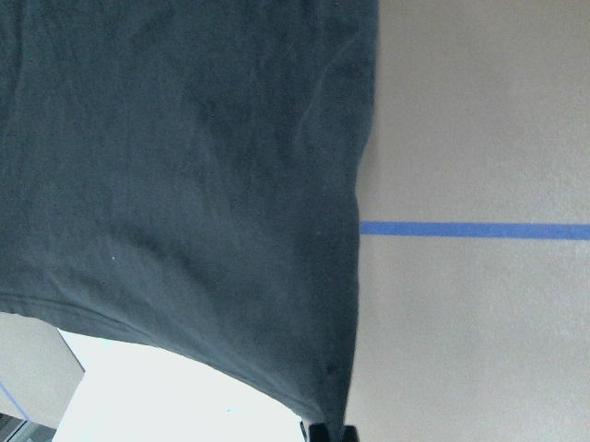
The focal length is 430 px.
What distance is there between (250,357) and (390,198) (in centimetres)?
13.6

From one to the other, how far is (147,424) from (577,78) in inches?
17.44

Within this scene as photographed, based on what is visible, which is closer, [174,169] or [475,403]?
[174,169]

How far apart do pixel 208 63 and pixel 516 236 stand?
20.1 cm

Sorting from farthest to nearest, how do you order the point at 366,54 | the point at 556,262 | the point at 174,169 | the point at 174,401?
1. the point at 174,401
2. the point at 174,169
3. the point at 556,262
4. the point at 366,54

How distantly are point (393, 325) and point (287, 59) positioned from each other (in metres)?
0.196

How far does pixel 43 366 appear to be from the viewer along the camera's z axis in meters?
0.565

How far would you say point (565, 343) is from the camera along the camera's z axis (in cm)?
26.7

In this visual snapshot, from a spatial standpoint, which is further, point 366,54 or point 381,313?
point 381,313

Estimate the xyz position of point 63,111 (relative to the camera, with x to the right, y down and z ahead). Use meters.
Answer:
(-0.163, -0.075, 0.297)

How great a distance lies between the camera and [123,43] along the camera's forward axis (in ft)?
0.846

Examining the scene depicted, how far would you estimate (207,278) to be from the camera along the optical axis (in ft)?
0.941

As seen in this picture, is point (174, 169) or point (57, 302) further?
point (57, 302)

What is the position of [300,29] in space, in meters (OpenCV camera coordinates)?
(0.002, -0.099, 0.222)

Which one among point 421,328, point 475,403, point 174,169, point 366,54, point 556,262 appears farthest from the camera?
point 475,403

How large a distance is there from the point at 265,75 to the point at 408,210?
0.115 meters

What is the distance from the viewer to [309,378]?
0.788 ft

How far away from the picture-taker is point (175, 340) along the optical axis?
312mm

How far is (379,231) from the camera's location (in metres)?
0.270

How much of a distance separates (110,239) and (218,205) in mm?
97

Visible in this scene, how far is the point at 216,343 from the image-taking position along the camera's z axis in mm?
290

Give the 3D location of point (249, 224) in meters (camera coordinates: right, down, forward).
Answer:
(-0.029, 0.003, 0.268)

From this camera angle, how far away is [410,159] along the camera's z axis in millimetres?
238
